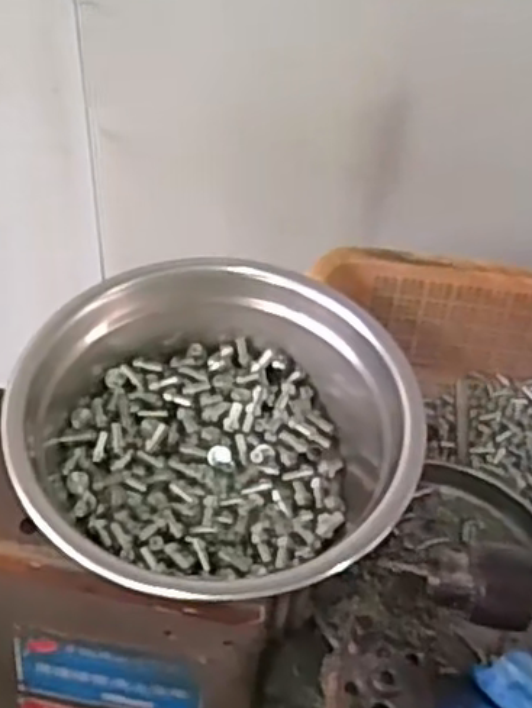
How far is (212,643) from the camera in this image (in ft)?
1.463

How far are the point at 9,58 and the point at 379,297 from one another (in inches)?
14.81

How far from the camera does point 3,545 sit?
39.7 centimetres

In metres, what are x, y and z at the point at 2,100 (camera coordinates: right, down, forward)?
(-0.238, -0.229, 0.802)

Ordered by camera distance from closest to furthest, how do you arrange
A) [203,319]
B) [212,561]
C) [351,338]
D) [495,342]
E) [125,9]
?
[212,561] < [351,338] < [203,319] < [125,9] < [495,342]

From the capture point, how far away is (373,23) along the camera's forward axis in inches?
27.91

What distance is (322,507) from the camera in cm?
41.1

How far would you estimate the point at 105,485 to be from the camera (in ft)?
1.302

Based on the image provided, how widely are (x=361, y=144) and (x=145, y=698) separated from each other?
49.5 centimetres

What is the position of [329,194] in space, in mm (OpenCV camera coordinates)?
(56, -141, 805)

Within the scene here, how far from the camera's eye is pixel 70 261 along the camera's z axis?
0.936 m

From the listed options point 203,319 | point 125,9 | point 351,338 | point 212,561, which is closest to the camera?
point 212,561

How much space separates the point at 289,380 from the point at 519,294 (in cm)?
35.9

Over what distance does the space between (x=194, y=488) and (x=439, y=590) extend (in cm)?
13.9

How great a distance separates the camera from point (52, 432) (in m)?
0.408

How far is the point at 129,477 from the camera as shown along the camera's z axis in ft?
1.326

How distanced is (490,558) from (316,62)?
43.2 cm

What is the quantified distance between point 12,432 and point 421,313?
465mm

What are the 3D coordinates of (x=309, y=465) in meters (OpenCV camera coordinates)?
(0.020, 0.052, 0.424)

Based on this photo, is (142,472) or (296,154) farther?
(296,154)

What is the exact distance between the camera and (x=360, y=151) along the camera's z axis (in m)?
0.787

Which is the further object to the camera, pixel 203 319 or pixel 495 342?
pixel 495 342

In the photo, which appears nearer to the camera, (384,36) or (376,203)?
(384,36)
